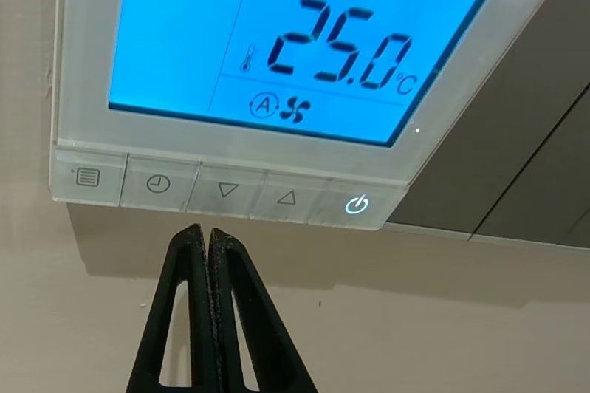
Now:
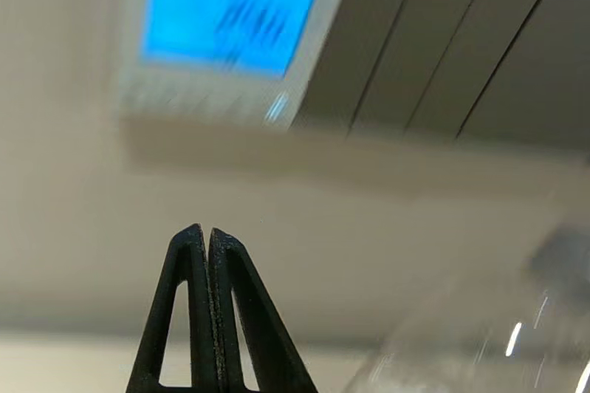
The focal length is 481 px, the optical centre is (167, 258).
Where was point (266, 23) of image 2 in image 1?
[371, 46]
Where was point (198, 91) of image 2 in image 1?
[215, 175]
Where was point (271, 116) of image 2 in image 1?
[347, 214]
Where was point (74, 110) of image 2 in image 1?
out of view
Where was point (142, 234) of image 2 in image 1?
[109, 360]
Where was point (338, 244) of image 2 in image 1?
[400, 360]
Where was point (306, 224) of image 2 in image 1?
[360, 340]
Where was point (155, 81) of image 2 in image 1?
[130, 157]
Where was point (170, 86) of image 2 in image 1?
[160, 164]
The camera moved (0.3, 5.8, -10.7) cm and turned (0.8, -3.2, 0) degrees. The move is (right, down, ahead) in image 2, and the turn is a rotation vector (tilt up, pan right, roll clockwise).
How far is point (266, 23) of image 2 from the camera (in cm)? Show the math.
Same point in image 1: (371, 46)
Lens distortion: small
With the camera's turn undone = (371, 46) rotated by (-0.8, 3.2, 0) degrees = (402, 49)
Disparity in x = 402 − 266 = 136 px
Pixels from centre = 402 − 167 = 235 px
Depth = (focal length × move right − pixels from centre × move ahead) / disparity = (481 × 0.3 − 235 × (-10.7)) / 136 = (144.3 − (-2514.5)) / 136 = 2658.8 / 136 = 19.6 cm
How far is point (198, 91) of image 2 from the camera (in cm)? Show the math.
Same point in image 1: (215, 175)
Lens distortion: small
With the camera's turn undone = (215, 175) rotated by (-0.8, 3.2, 0) degrees = (242, 181)
Disparity in y = 181 − 91 = 90 px
Pixels from centre = 181 − 258 = -77 px
Depth = (focal length × move down − pixels from centre × move ahead) / disparity = (481 × 5.8 − (-77) × (-10.7)) / 90 = (2789.8 − 823.9) / 90 = 1965.9 / 90 = 21.8 cm
